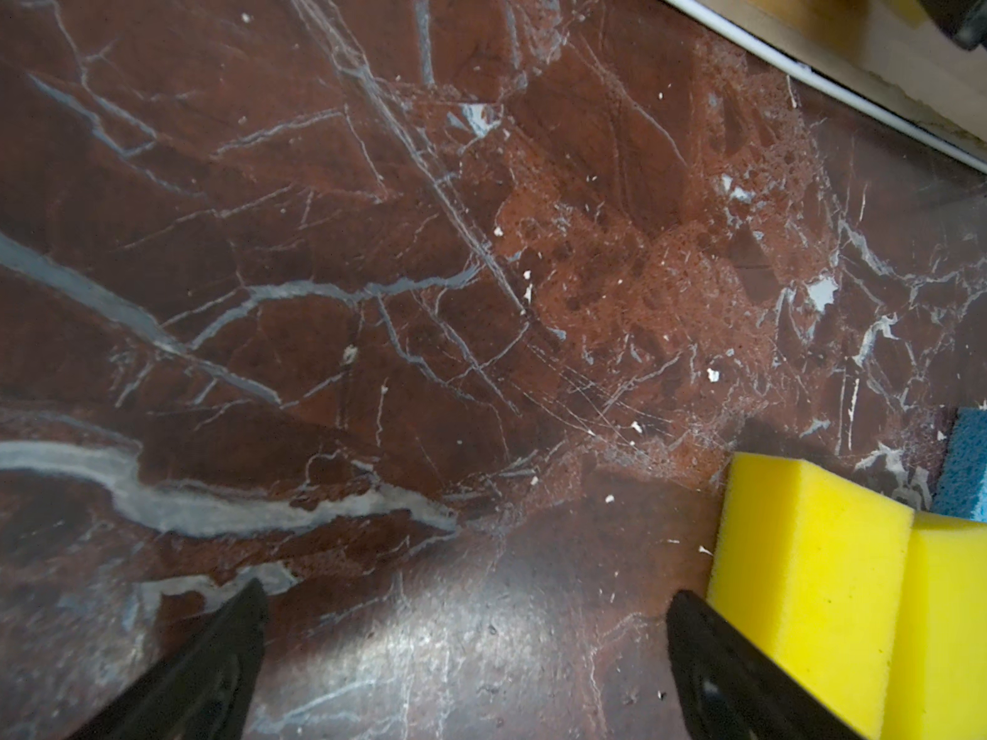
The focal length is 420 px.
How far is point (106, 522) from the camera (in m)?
0.10
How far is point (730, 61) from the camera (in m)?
0.17
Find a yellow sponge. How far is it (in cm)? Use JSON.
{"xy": [812, 538], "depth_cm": 14.6}
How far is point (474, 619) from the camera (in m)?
0.13
